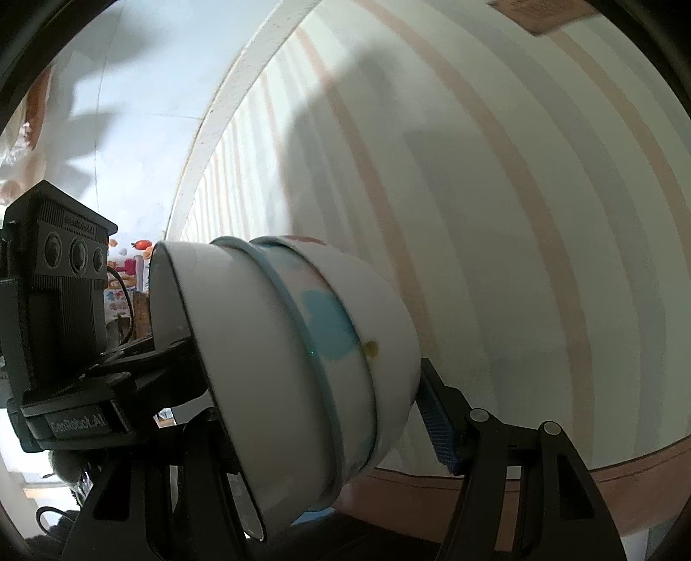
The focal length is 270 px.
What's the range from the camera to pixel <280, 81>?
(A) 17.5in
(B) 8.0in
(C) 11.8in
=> B
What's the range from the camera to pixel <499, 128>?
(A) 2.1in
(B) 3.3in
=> B
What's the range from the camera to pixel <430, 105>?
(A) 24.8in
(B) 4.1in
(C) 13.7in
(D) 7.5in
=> B
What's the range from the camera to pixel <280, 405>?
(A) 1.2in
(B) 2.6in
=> B
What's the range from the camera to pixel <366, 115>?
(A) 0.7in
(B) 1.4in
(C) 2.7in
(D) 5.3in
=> D
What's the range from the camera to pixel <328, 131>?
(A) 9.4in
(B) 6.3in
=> B
